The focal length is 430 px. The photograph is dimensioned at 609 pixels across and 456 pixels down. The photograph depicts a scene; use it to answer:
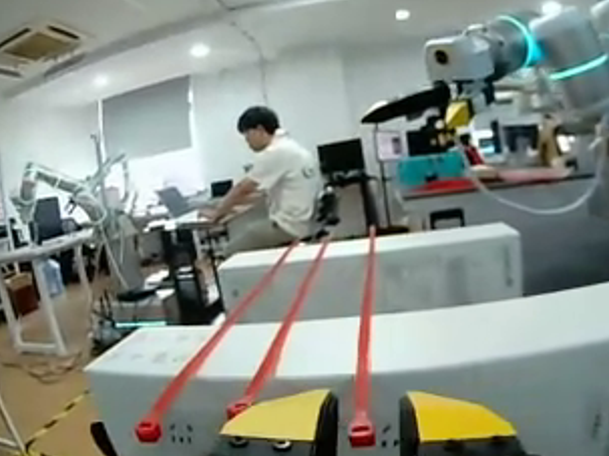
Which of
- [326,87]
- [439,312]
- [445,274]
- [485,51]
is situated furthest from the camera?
[326,87]

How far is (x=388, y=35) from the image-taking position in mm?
4697

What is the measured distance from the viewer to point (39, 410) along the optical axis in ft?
5.910

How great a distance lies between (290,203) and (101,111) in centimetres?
487.5

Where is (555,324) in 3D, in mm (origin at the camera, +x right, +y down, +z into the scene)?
(103, 42, 152)

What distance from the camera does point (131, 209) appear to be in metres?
3.053

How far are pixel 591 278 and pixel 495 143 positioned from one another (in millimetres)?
4979

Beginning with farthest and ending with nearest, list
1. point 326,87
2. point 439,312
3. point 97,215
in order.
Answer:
point 326,87, point 97,215, point 439,312

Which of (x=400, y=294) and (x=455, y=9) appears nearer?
(x=400, y=294)

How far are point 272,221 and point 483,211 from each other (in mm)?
1156

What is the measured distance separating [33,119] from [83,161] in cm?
112.1

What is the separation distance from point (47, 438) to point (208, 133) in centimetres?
453.0

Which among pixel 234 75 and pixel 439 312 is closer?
pixel 439 312

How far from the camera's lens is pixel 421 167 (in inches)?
79.40

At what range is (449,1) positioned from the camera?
3730 mm

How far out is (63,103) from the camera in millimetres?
5138

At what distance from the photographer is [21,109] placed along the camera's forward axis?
4.438 m

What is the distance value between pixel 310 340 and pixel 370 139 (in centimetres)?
504.0

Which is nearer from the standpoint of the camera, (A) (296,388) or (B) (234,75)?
(A) (296,388)

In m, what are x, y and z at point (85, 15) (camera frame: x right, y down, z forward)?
(-1.997, -1.795, 3.037)

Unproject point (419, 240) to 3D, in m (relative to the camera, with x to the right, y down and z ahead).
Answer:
(0.103, 0.011, 0.376)

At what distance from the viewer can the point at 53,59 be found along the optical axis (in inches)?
146.86

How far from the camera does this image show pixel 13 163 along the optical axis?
4283 mm
